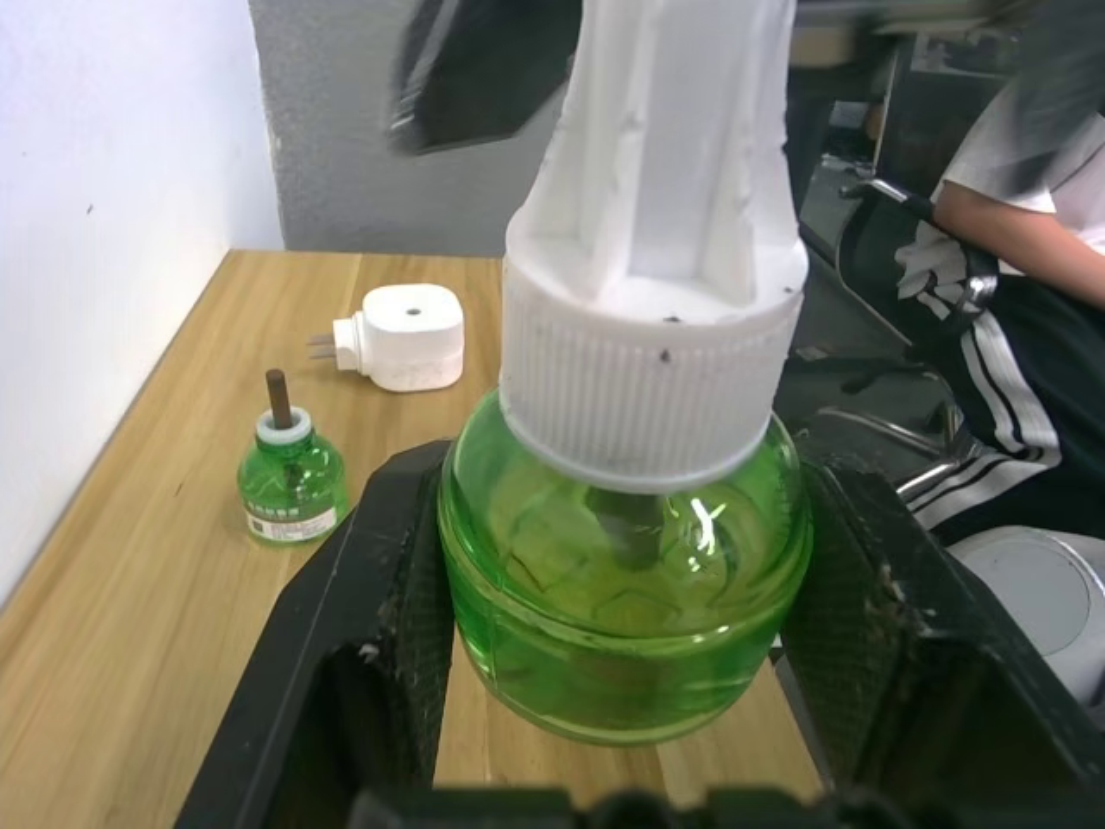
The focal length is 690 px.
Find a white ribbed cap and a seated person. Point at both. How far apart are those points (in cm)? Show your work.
White ribbed cap: pixel (653, 370), depth: about 5.6 cm
Seated person: pixel (1012, 258), depth: about 86.4 cm
Gap across the image: about 61.8 cm
Depth gap = 86.4 - 5.6 = 80.8 cm
Straight-line distance = sqrt(gap across the image^2 + depth gap^2) = sqrt(61.8^2 + 80.8^2) = 101.7 cm
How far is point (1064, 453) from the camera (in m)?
0.856
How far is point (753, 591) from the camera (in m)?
0.068
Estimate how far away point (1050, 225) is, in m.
0.840
